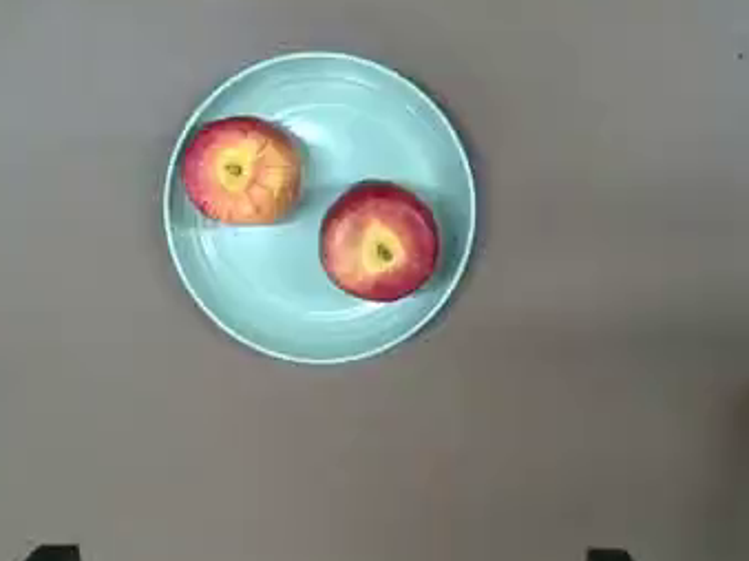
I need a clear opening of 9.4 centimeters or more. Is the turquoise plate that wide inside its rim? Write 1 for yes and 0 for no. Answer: 1
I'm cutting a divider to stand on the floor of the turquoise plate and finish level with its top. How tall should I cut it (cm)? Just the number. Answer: 2.0
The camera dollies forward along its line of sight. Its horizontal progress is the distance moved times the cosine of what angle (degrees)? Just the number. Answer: 81
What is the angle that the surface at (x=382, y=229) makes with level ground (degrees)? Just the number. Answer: 5
